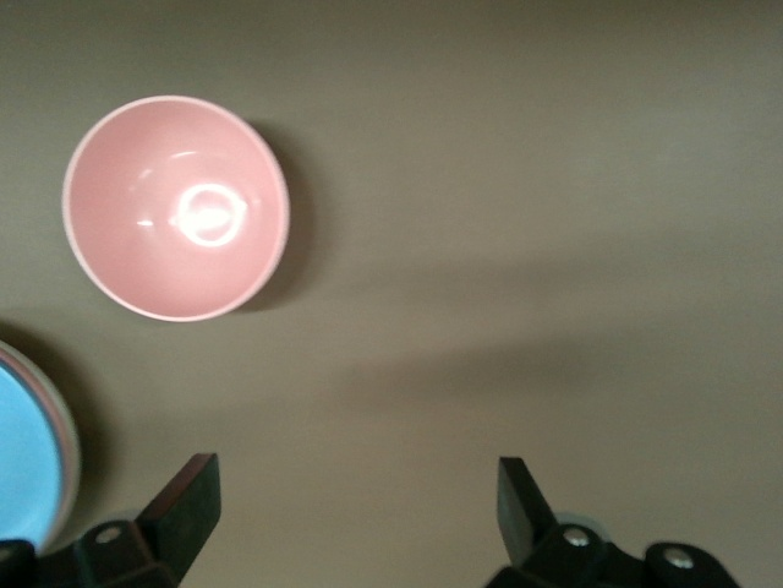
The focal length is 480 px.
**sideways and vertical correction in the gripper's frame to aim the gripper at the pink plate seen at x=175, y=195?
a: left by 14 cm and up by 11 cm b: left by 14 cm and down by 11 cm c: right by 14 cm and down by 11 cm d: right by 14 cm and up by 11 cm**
a

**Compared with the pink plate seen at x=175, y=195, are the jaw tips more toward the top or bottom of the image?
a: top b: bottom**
b

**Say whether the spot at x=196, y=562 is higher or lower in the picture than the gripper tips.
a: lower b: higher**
a

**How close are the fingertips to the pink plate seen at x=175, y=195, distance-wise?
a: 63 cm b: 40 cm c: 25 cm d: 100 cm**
c

